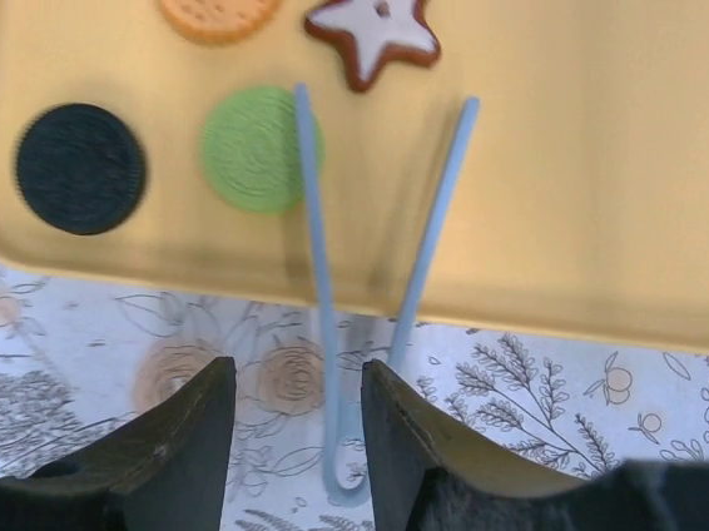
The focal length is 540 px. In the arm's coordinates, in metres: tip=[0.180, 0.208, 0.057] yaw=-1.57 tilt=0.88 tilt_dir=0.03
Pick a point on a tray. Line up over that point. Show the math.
Tray: pixel (636, 224)
Spot straight below the gripper: (306, 356)
Error right in the image: about 0.121 m
Error up in the image: about 0.047 m
Image right, in the arm's axes = (cos(yaw), sin(yaw)) = (cos(-1.57), sin(-1.57)) = (0.001, -1.000)
Image up, in the arm's axes = (-sin(yaw), cos(yaw)) = (1.000, 0.001)
Move = error right * image right + error up * image up = 0.121 * (0.001, -1.000) + 0.047 * (1.000, 0.001) = (0.047, -0.121) m
Goal = tip + move = (0.180, 0.208) + (0.047, -0.121) = (0.227, 0.087) m
Distance to move = sqrt(0.047^2 + (-0.121)^2) = 0.130 m
Lined up to begin with (within 0.02 m)? 0.130 >= 0.02, so no
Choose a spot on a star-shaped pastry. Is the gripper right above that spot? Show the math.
Star-shaped pastry: pixel (378, 31)
Spot straight below the gripper: (306, 356)
Error right in the image: about 0.027 m
Error up in the image: about 0.114 m
Image right, in the arm's axes = (cos(yaw), sin(yaw)) = (cos(-1.57), sin(-1.57)) = (0.001, -1.000)
Image up, in the arm's axes = (-sin(yaw), cos(yaw)) = (1.000, 0.001)
Move = error right * image right + error up * image up = 0.027 * (0.001, -1.000) + 0.114 * (1.000, 0.001) = (0.114, -0.027) m
Goal = tip + move = (0.180, 0.208) + (0.114, -0.027) = (0.294, 0.181) m
Distance to move = sqrt(0.114^2 + (-0.027)^2) = 0.117 m
Lined up (within 0.02 m)? 0.117 >= 0.02, so no
